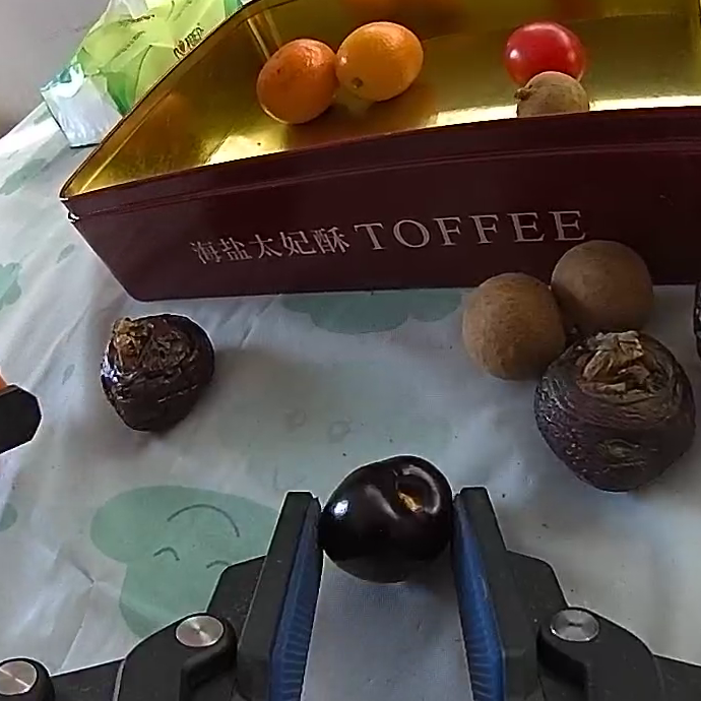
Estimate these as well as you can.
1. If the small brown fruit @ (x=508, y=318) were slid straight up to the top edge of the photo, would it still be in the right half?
Yes.
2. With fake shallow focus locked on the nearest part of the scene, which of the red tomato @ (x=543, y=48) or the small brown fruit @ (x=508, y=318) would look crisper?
The small brown fruit.
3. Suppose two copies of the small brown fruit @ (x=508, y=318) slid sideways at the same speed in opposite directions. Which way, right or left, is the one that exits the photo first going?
Right.
